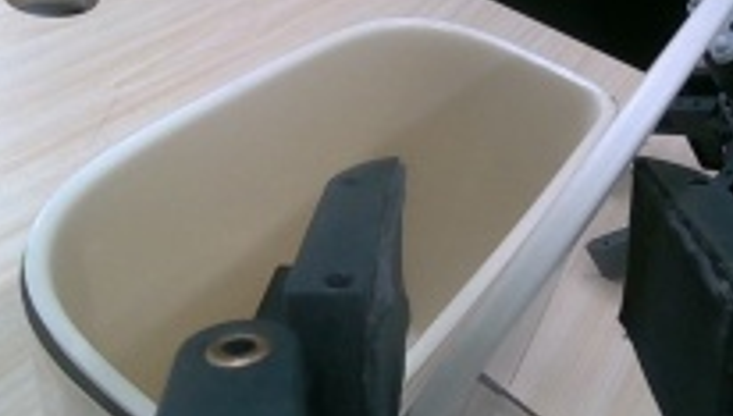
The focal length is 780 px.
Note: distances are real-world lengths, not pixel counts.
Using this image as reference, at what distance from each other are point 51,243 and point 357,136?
10.9 cm

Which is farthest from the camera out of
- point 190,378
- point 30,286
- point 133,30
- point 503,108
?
point 133,30

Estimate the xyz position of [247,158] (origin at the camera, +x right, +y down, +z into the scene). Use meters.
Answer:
(-0.029, -0.013, 0.194)

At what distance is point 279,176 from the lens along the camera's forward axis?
8.20 inches

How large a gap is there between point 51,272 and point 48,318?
0.011 metres

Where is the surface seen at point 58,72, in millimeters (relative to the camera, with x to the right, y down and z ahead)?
(-157, -70, 410)

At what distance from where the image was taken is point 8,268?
31.1 centimetres

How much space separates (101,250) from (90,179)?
0.015m

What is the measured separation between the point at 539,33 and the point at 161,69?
0.275 meters

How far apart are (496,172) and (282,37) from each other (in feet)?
0.910

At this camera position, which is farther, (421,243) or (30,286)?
(421,243)

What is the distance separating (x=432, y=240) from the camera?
0.841ft

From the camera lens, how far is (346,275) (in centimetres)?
7.9

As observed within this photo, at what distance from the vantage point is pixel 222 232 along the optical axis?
19.5 centimetres

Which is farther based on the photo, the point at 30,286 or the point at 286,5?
the point at 286,5

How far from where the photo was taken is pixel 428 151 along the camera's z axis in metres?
0.245

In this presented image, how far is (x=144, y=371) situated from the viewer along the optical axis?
0.611ft

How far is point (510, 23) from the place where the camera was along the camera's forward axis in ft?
1.849

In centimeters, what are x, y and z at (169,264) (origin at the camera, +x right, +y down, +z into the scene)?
(-4.4, 1.3, 18.2)

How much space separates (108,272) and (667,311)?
0.114 metres

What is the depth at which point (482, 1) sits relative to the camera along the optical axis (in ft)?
1.894

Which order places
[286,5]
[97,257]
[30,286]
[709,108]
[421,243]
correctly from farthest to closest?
[286,5] → [709,108] → [421,243] → [97,257] → [30,286]

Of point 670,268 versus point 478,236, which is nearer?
point 670,268
